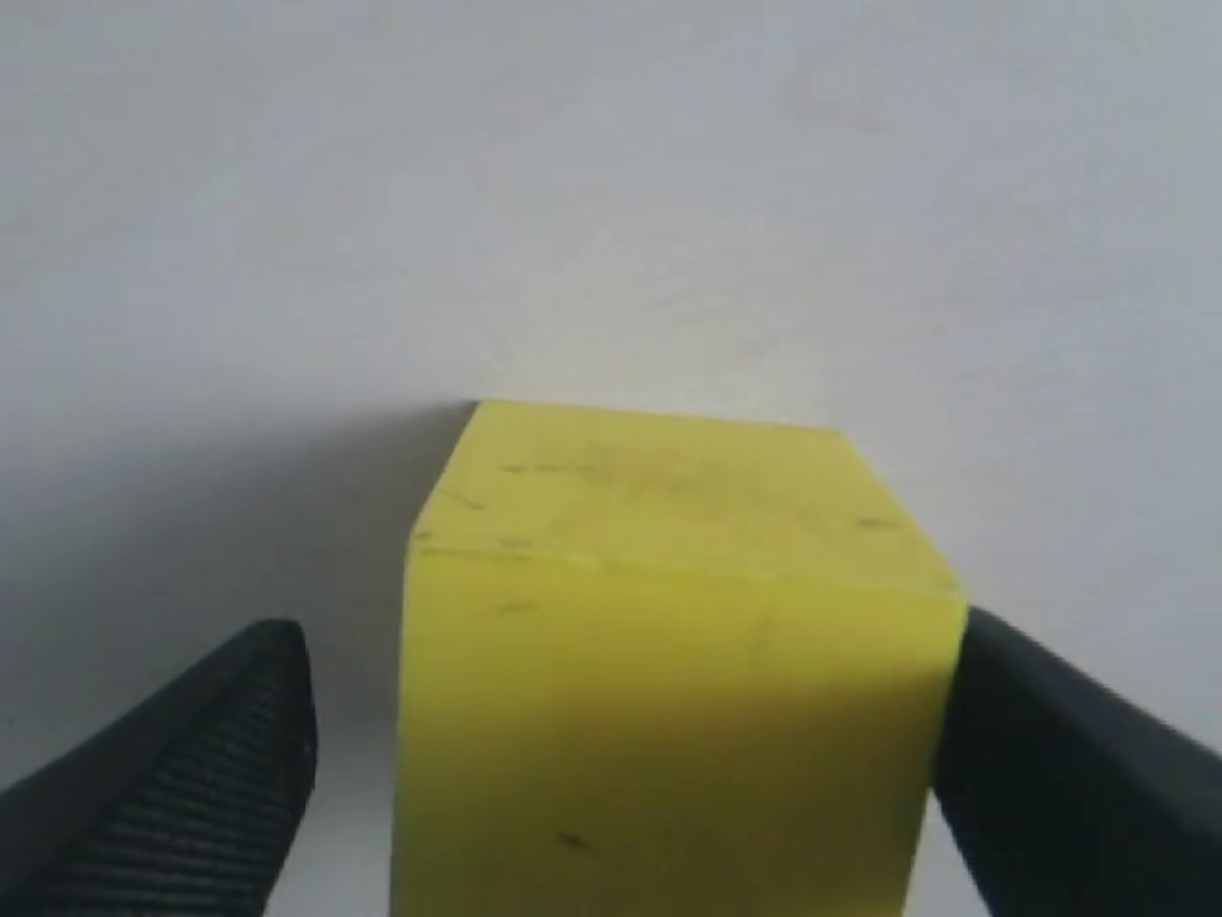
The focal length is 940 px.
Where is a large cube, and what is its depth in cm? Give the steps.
Pixel: (680, 635)
Edge pixels: (403, 656), (948, 686)
Size in the image = sqrt((948 - 403)^2 + (686 - 656)^2) = 546 px
Real size: about 5.9 cm
Depth = focal length * real size / size in the image = 940 * 5.9 / 546 = 10.2 cm
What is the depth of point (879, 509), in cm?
12.3
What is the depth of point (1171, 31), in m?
0.14
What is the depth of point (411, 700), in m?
0.10
